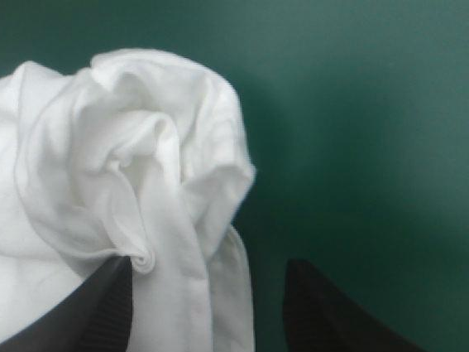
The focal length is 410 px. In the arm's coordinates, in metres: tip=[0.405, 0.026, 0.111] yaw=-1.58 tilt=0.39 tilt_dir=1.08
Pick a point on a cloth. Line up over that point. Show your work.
Cloth: pixel (120, 156)
Spot straight below the gripper: (207, 287)
Offset right in the image: about -0.024 m
Offset up in the image: about 0.039 m
Image right, in the arm's axes = (cos(yaw), sin(yaw)) = (cos(-1.58), sin(-1.58)) = (-0.009, -1.000)
Image up, in the arm's axes = (-sin(yaw), cos(yaw)) = (1.000, -0.009)
Move = offset right * image right + offset up * image up = -0.024 * (-0.009, -1.000) + 0.039 * (1.000, -0.009) = (0.039, 0.024) m
Target = tip + move = (0.405, 0.026) + (0.039, 0.024) = (0.444, 0.050) m
Distance to move = sqrt(0.039^2 + 0.024^2) = 0.046 m
Lined up already (within 0.02 m)? 0.046 >= 0.02, so no
